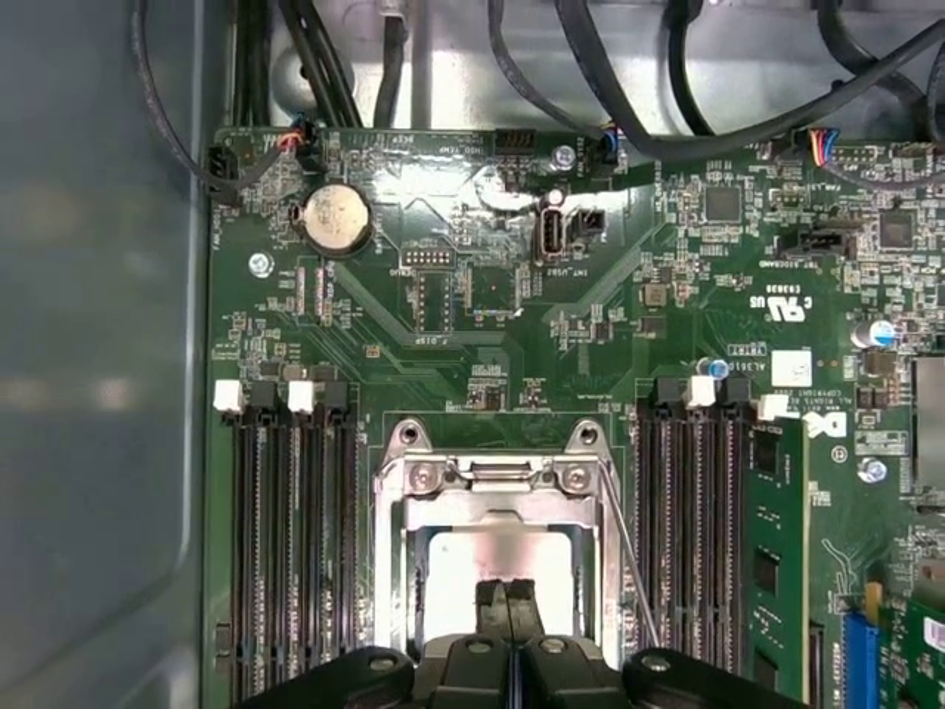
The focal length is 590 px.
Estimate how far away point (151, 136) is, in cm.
15.0
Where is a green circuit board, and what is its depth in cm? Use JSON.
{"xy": [467, 324], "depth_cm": 18.4}
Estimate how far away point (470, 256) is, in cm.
18.5
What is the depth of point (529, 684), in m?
0.105
